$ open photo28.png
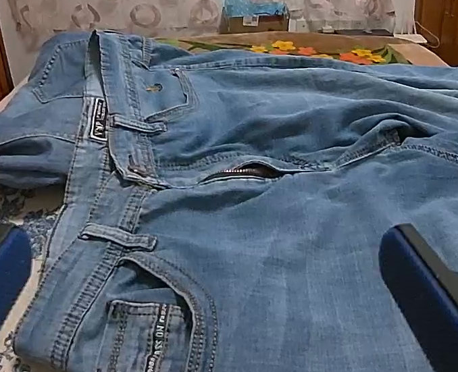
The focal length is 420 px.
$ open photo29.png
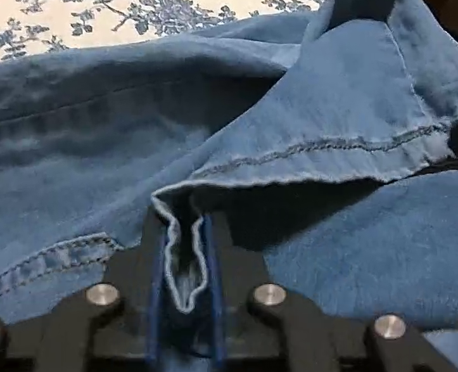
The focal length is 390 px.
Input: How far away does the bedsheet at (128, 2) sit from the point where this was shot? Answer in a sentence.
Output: The depth of the bedsheet at (128, 2) is 276 mm.
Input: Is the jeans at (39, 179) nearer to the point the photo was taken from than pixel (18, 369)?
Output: No.
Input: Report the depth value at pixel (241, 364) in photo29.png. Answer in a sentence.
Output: Pixel (241, 364) in photo29.png appears at a camera distance of 70 mm.
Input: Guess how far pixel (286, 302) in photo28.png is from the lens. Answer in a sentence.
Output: Looking through the camera, pixel (286, 302) in photo28.png is about 252 mm away.
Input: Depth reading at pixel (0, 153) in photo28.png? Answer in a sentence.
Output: In camera coordinates, pixel (0, 153) in photo28.png has a depth of 325 mm.
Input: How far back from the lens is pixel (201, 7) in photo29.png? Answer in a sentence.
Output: Seen from the camera, pixel (201, 7) in photo29.png lies at a depth of 281 mm.
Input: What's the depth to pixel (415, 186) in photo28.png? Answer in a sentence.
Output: The camera sees pixel (415, 186) in photo28.png at a depth of 341 mm.
